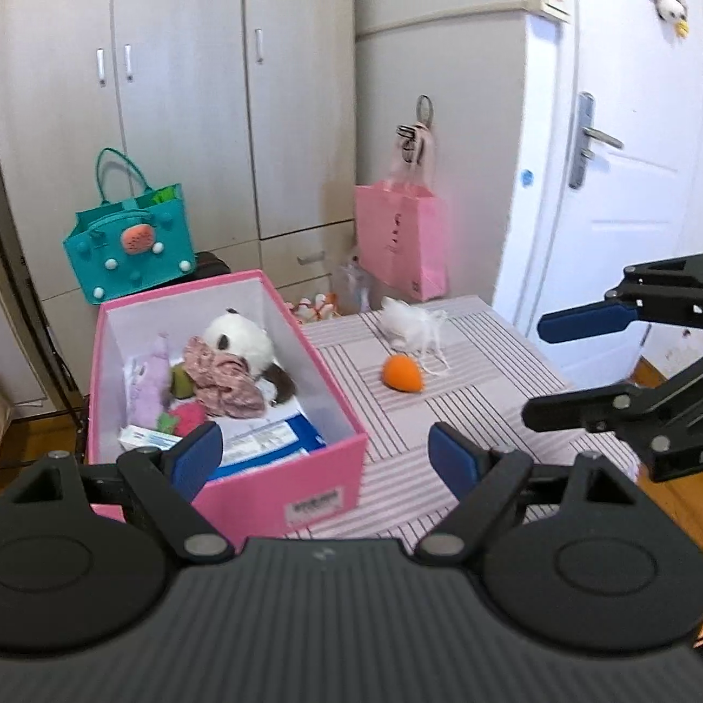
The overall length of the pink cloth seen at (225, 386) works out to 99 millimetres.
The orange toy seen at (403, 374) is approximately 46 millimetres in width.
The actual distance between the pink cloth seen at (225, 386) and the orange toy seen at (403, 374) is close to 202 millimetres.
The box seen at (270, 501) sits 279 millimetres from the camera.
